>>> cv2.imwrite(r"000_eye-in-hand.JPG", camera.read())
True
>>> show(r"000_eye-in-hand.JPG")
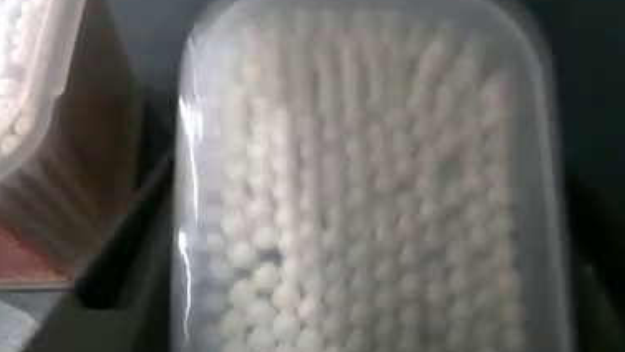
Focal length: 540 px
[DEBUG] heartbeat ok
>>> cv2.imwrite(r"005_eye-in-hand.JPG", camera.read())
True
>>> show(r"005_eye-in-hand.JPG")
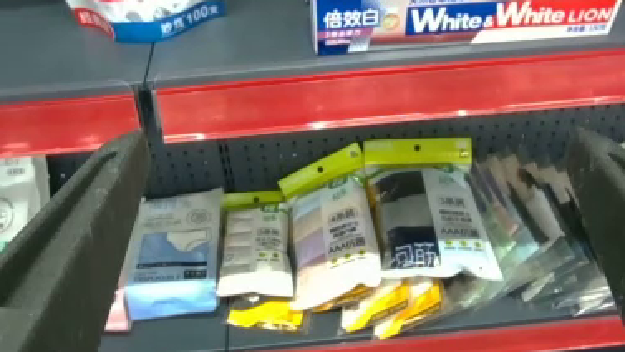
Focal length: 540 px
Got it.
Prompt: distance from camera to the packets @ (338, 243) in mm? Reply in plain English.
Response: It's 724 mm away.

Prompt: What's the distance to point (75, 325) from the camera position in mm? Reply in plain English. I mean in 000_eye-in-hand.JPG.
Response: 79 mm from the camera.

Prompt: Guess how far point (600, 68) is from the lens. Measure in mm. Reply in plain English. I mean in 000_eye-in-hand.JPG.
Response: Roughly 232 mm.

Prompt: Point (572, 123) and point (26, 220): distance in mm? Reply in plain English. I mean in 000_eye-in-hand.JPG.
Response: Close to 196 mm.

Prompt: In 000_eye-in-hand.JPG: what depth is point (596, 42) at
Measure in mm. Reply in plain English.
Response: 240 mm, roughly.

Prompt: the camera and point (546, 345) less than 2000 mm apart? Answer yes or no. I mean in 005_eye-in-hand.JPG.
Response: Yes

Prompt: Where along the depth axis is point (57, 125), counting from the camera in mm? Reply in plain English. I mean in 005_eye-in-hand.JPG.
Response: I'd estimate 389 mm.

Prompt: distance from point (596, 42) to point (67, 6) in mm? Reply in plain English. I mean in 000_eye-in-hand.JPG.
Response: Straight line: 218 mm.

